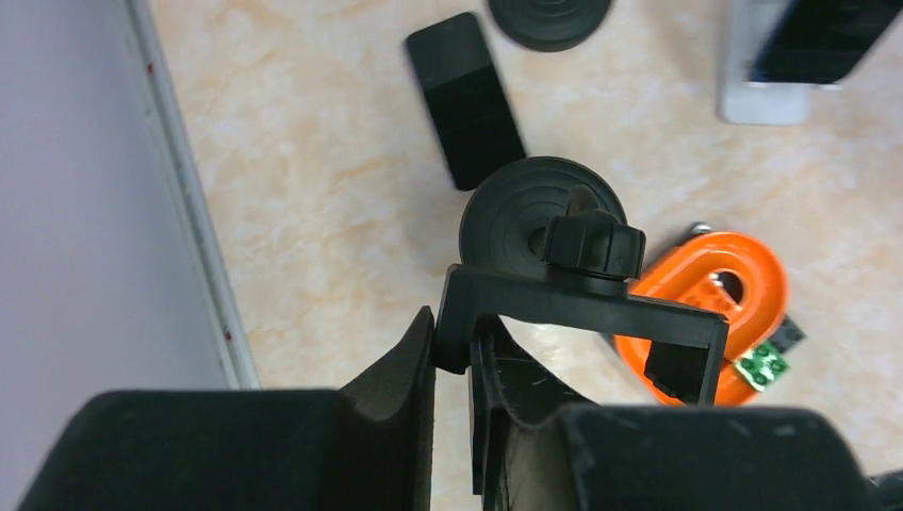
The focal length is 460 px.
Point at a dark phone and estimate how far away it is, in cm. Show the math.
Pixel: (459, 82)
Edge pixels: (430, 114), (501, 89)
Size in the image = √((501 - 430)² + (114 - 89)²) = 75 px
True size ≈ 6.5 cm
Depth = focal length × true size / size in the image = 460 × 6.5 / 75 = 39.9 cm
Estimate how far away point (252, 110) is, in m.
0.421
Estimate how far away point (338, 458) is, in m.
0.031
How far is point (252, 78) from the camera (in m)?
0.421
